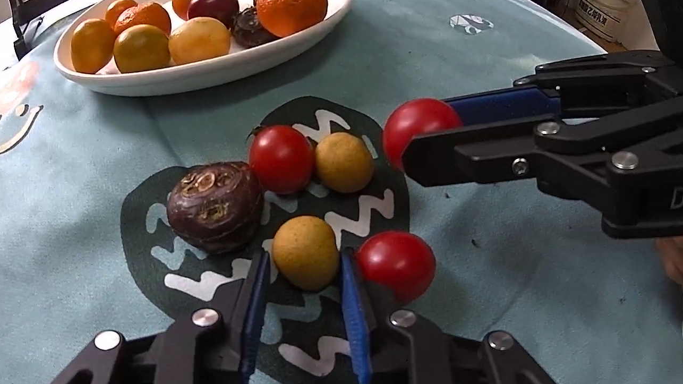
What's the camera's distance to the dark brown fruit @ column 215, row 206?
0.121 m

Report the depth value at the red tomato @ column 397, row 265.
0.102 m

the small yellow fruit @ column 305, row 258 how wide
0.025 m

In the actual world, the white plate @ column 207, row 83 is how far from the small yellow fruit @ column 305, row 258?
0.116 m

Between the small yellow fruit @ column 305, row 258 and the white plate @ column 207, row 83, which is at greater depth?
the white plate

